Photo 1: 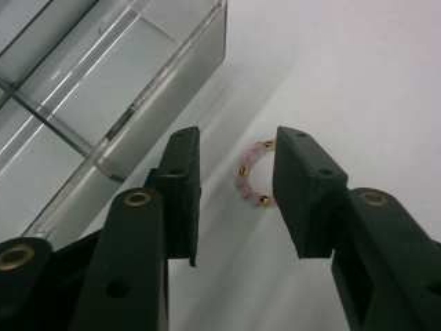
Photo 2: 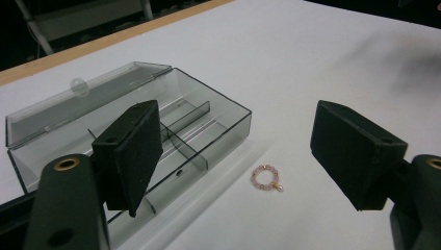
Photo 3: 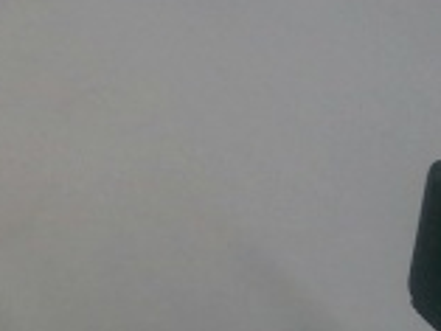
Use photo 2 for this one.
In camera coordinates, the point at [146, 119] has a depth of 9.0 cm.
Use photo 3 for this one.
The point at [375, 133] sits 25.4 cm from the camera.
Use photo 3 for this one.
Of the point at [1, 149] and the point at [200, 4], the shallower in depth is the point at [1, 149].
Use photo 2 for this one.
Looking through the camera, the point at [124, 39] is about 47.4 cm away.
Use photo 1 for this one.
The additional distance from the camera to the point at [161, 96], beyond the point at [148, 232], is 3.0 cm.
